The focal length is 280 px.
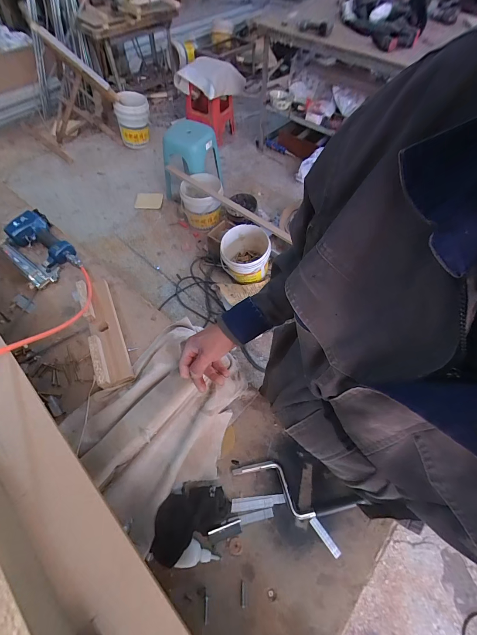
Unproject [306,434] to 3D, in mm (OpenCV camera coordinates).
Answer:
(106, 184, 446)

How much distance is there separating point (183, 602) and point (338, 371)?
458 mm

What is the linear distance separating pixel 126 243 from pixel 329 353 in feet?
6.821

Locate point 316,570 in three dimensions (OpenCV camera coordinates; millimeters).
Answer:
(128, 415, 465)

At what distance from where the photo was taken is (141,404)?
531 mm

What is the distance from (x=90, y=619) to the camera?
0.279m

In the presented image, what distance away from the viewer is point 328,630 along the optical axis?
430mm

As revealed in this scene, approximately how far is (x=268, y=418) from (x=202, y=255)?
156.8 centimetres

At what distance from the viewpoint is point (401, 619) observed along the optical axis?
106.8 centimetres

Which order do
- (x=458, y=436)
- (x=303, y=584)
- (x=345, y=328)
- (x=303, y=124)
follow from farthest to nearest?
(x=303, y=124), (x=303, y=584), (x=345, y=328), (x=458, y=436)

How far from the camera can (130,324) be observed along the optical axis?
0.710 m

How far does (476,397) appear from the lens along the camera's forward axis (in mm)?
169

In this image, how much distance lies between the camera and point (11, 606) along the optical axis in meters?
0.246

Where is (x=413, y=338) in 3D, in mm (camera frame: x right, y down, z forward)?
(140, 16, 226)

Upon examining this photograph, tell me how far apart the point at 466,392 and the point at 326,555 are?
1.512 ft

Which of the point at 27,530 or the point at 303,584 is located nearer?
the point at 27,530

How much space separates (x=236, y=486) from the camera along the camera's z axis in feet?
1.723

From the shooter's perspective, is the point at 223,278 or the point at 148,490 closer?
the point at 148,490

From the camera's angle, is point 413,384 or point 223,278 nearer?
point 413,384

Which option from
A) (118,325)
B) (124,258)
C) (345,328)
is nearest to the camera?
(345,328)

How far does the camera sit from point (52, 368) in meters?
0.641

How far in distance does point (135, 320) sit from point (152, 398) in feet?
0.831

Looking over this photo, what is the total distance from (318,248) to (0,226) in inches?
40.85
